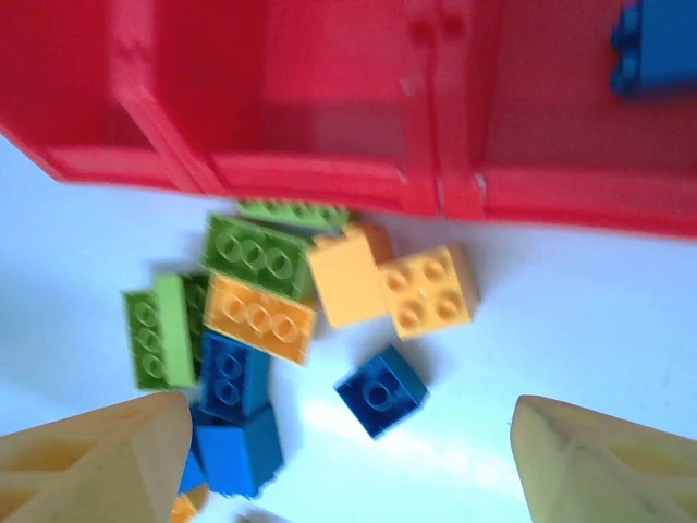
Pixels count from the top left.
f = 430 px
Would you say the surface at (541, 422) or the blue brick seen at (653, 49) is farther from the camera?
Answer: the blue brick seen at (653, 49)
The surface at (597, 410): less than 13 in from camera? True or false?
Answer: true
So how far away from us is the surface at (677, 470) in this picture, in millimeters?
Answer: 66 mm
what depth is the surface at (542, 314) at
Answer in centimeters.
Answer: 19.4 cm
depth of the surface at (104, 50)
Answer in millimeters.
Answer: 270 mm
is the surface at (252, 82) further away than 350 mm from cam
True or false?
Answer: false
